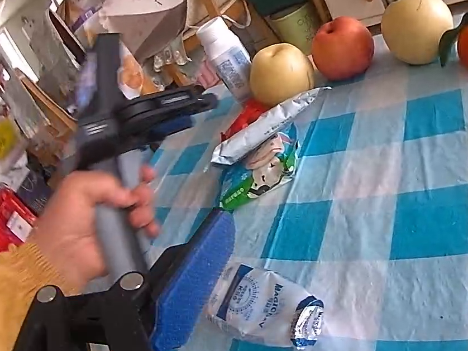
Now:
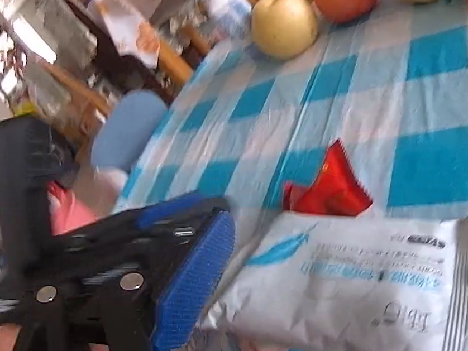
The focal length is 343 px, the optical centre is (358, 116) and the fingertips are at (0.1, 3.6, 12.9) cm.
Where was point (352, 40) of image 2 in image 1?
[348, 98]
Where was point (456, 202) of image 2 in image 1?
[456, 255]
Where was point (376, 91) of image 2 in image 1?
[374, 149]
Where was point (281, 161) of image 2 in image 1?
[280, 213]
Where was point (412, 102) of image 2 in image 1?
[410, 161]
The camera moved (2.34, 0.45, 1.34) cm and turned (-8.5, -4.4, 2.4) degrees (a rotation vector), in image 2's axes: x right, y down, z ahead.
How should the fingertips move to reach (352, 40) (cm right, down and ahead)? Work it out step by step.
Same point in image 1: (348, 98)
Lens distortion: small
With the camera's turn undone = (348, 98) rotated by (8.5, 4.4, -2.4) degrees = (373, 46)
Parallax in x = 373 - 352 = 21 px
Pixels from centre = 373 - 358 = 15 px
Depth = (focal length × move right - pixels from centre × move ahead) / parallax = (343 × 2.34 - 15 × 1.34) / 21 = (802.62 - 20.1) / 21 = 782.52 / 21 = 37.3 cm
Right of the camera = (x - centre x) × depth / focal length = (352 - 358) × 37.3 / 343 = -0.7 cm
Down from the camera = (y - centre y) × depth / focal length = (40 - 116) × 37.3 / 343 = -8.3 cm
Offset = (right, down, depth) - fingertips = (-0.7, -8.3, 37.3) - (0.1, 3.6, 12.9) = (-0.8, -11.9, 24.4) cm
Would closing now pinch that exact spot? no
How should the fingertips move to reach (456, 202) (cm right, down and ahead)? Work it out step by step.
Same point in image 1: (456, 255)
Lens distortion: too large to triangulate
Estimated depth ≈ 19.2 cm
Right of the camera ≈ 5.8 cm
Down from the camera ≈ 5.1 cm
Offset = (right, down, depth) - fingertips = (5.8, 5.1, 19.2) - (0.1, 3.6, 12.9) = (5.7, 1.5, 6.3) cm
Would closing now pinch that exact spot? no
